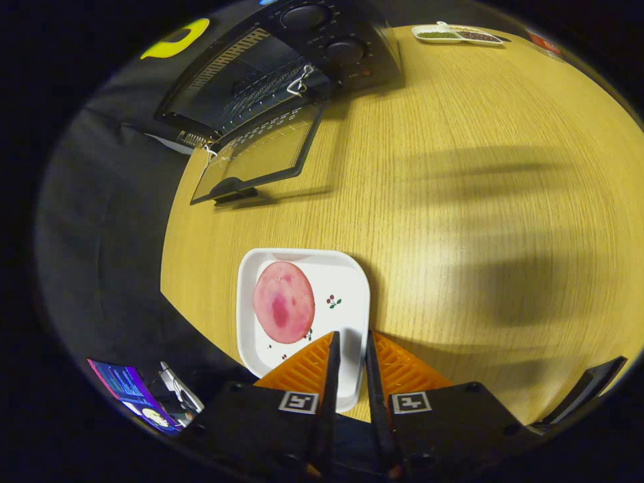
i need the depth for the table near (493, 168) I'd estimate 108 mm.
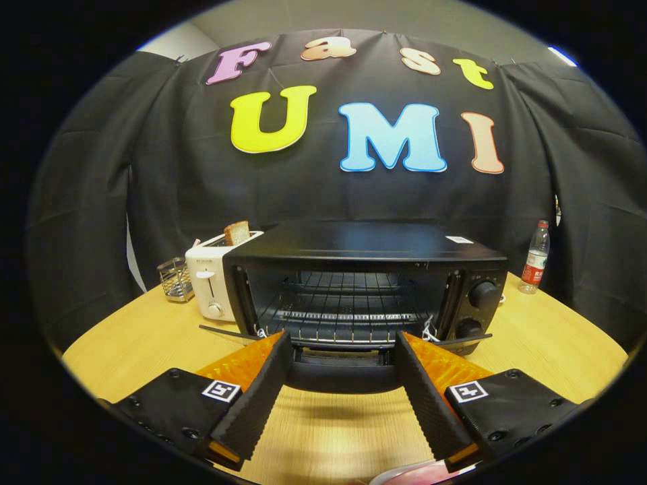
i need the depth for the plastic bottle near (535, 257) I'd estimate 354 mm.
